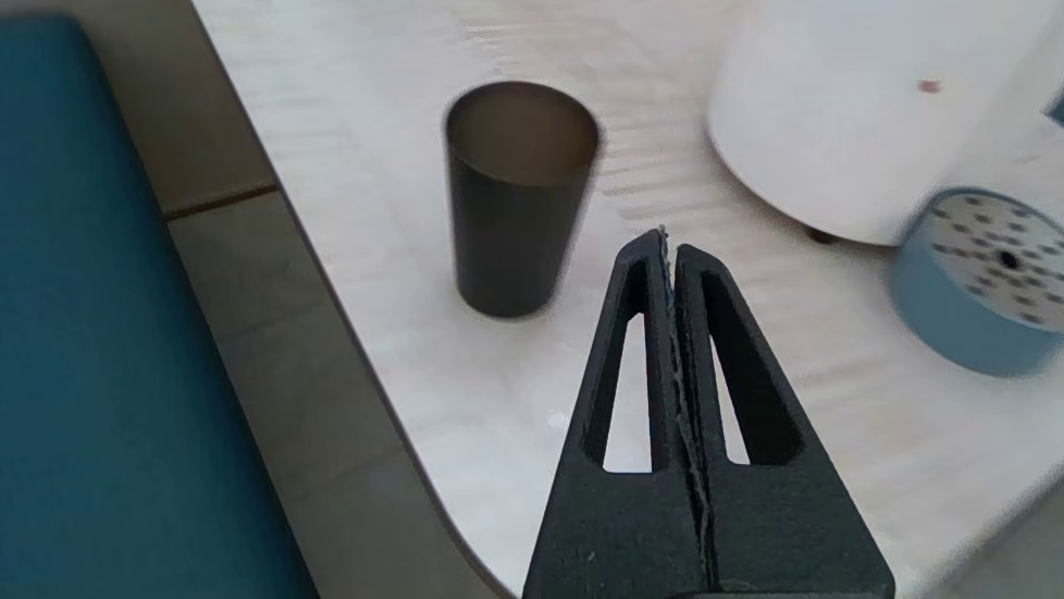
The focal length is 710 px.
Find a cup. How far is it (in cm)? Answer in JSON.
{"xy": [519, 197], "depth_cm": 33.2}
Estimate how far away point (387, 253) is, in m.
0.436
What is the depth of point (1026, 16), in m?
0.368
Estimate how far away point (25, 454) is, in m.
0.646
